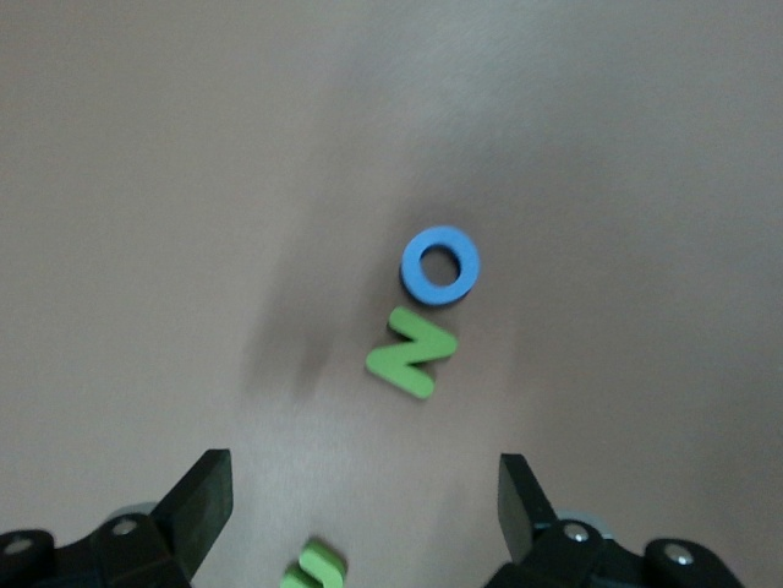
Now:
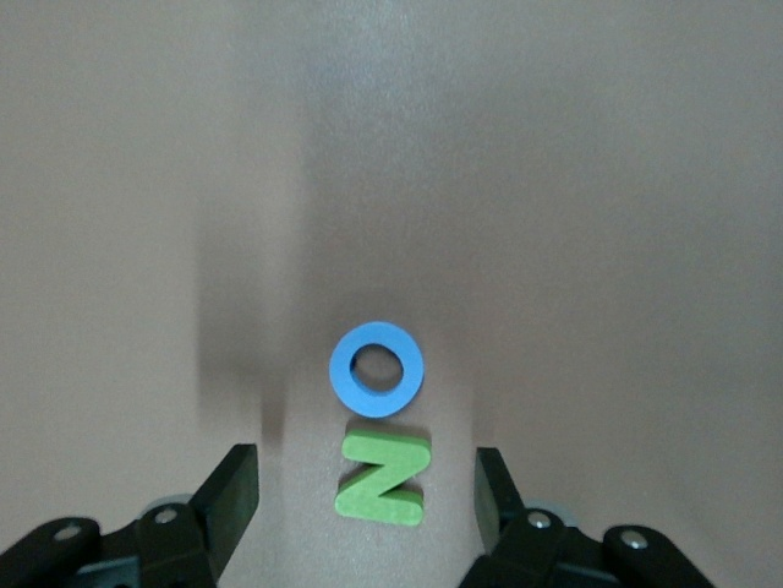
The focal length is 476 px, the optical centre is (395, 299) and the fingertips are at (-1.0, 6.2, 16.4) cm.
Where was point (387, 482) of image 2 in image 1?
[415, 355]
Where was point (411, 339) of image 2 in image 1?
[475, 252]
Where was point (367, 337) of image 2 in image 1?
[440, 238]
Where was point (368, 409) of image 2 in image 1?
[421, 293]
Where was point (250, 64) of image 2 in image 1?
out of view
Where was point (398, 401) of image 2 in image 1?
[448, 295]
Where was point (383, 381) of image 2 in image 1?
[439, 279]
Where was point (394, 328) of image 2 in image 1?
[464, 238]
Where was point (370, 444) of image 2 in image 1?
[412, 320]
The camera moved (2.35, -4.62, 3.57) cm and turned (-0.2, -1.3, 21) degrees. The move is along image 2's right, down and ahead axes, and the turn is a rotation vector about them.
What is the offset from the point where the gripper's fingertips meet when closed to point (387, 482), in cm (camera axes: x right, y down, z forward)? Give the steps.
In image 1: (415, 355)
Lens distortion: small
Corrected for the turn = (415, 355) rotated by (0.2, 1.3, -21) degrees = (444, 341)
Parallax in y = 341 − 482 = -141 px
Pixels from centre = 341 − 299 = 42 px
Depth = (focal length × move down − pixels from centre × move ahead) / parallax = (476 × (-4.62) − 42 × 3.57) / (-141) = (-2199.12 − 149.94) / (-141) = -2349.06 / (-141) = 16.7 cm
Right of the camera = (x − centre x) × depth / focal length = (387 − 395) × 16.7 / 476 = -0.3 cm
Down from the camera = (y − centre y) × depth / focal length = (482 − 299) × 16.7 / 476 = 6.4 cm
Offset = (right, down, depth) − fingertips = (-0.3, 6.4, 16.7) − (-1.0, 6.2, 16.4) = (0.7, 0.2, 0.3) cm
Between the fingers? yes
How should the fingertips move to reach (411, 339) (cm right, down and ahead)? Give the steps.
In image 1: (475, 252)
Lens distortion: small
Corrected for the turn = (475, 252) rotated by (0.2, 1.3, -21) degrees = (463, 223)
Parallax in y = 223 − 339 = -116 px
Pixels from centre = 223 − 299 = -76 px
Depth = (focal length × move down − pixels from centre × move ahead) / parallax = (476 × (-4.62) − (-76) × 3.57) / (-116) = (-2199.12 − (-271.32)) / (-116) = -1927.8 / (-116) = 16.6 cm
Right of the camera = (x − centre x) × depth / focal length = (411 − 395) × 16.6 / 476 = 0.6 cm
Down from the camera = (y − centre y) × depth / focal length = (339 − 299) × 16.6 / 476 = 1.4 cm
Offset = (right, down, depth) − fingertips = (0.6, 1.4, 16.6) − (-1.0, 6.2, 16.4) = (1.6, -4.8, 0.2) cm
Between the fingers? no
